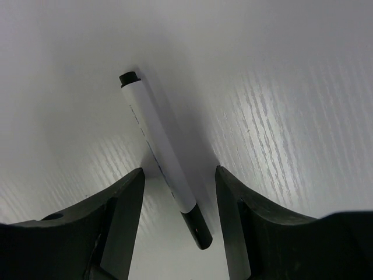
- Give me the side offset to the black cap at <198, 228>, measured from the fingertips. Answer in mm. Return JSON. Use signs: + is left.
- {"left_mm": -12}
